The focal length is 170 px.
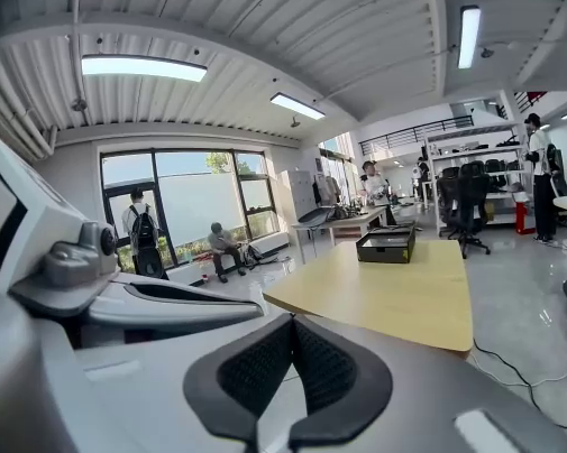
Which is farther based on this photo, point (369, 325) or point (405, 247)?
point (405, 247)

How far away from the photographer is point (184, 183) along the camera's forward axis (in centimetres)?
1856.5

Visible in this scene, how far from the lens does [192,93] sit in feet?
40.344

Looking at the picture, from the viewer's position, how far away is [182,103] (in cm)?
1316.5

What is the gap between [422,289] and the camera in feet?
8.624

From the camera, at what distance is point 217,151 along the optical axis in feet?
69.886

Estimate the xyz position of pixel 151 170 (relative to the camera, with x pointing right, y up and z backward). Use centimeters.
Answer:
(-1472.7, 624.0, -1607.3)

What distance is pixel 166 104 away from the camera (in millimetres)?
12531

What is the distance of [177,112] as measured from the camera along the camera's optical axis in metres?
14.246

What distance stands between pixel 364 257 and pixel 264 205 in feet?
71.683

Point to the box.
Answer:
(385, 246)

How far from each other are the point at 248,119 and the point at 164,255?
18.446m

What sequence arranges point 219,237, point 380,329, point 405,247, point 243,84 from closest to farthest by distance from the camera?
point 380,329 → point 405,247 → point 243,84 → point 219,237

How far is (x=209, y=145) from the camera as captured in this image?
771.43 inches

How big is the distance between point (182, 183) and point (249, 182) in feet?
29.998

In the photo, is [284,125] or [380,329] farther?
[284,125]

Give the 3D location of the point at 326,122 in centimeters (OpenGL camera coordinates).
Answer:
(597.1, 1499.5, -2209.2)

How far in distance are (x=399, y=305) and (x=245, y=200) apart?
74.945ft
